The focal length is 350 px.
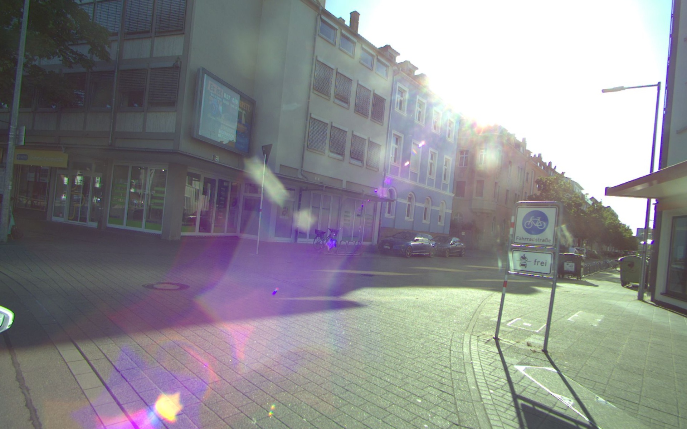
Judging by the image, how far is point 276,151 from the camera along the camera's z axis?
1790 cm

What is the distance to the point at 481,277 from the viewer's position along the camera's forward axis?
15.0 meters

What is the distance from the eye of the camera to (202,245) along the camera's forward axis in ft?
45.3

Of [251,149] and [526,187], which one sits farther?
[526,187]

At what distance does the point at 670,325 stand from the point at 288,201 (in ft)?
50.5

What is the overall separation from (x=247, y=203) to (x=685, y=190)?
675 inches

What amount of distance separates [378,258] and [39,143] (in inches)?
600

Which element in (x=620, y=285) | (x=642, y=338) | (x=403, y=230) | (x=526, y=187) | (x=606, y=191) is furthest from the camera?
(x=526, y=187)

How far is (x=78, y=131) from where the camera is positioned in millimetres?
16151

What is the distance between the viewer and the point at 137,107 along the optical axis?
18.5m

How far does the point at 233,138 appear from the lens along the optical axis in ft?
54.6

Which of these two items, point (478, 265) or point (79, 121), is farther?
point (478, 265)

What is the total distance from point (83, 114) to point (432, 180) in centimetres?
2400

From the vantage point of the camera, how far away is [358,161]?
2625 centimetres

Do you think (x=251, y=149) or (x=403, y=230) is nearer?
(x=251, y=149)

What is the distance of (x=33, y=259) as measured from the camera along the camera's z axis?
7748 mm

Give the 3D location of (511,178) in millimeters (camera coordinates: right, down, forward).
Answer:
(21421, -5607, 45460)

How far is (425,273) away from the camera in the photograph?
48.0 ft

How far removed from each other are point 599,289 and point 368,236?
43.1 feet

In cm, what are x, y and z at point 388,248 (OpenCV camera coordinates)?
(250, 133, 2023)

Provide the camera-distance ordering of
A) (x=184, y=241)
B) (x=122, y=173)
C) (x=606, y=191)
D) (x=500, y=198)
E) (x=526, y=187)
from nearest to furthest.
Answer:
(x=606, y=191), (x=184, y=241), (x=122, y=173), (x=500, y=198), (x=526, y=187)

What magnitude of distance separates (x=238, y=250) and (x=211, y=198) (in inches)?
249

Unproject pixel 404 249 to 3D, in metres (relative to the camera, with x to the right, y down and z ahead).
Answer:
(3.40, 1.38, 20.16)
